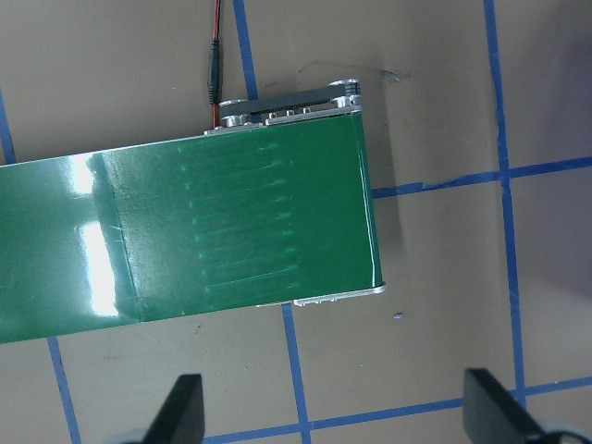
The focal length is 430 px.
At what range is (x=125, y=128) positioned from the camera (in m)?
0.41

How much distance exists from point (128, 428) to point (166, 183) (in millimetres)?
283

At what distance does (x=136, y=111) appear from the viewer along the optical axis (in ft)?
1.35

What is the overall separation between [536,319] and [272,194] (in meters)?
0.32

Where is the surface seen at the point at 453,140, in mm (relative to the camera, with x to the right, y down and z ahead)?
(152, -79, 426)

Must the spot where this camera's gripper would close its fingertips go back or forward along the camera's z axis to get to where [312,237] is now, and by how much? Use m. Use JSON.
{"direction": "forward", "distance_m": 0.207}

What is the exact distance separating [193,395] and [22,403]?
0.43 m

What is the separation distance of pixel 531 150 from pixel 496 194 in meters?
0.06

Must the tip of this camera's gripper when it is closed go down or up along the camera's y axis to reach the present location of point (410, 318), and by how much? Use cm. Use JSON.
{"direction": "down", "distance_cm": 4.5}

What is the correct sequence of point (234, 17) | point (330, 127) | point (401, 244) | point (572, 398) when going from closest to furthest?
point (330, 127) < point (234, 17) < point (401, 244) < point (572, 398)

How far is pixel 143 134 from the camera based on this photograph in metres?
0.42

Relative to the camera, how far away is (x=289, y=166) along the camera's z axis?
1.178 feet

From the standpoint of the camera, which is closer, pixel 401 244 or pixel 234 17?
pixel 234 17

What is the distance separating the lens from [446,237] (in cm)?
43.9

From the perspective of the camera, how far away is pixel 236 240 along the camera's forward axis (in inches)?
14.41

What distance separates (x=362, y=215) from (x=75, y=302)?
25.8 cm

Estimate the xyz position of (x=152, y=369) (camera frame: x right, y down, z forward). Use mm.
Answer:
(-157, 158, 449)

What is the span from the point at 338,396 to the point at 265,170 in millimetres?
262

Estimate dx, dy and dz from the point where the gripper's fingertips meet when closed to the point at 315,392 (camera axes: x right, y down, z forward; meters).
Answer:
(0.004, 0.126, 0.298)

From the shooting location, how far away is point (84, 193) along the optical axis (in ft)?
1.17

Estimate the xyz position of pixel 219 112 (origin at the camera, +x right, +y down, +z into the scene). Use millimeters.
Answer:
(-80, -104, 416)

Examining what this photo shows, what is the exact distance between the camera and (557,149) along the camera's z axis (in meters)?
0.43

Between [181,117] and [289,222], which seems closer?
[289,222]

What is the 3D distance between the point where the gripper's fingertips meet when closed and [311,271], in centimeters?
21.1

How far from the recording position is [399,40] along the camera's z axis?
0.41 m

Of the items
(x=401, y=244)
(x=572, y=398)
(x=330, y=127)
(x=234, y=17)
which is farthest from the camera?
(x=572, y=398)
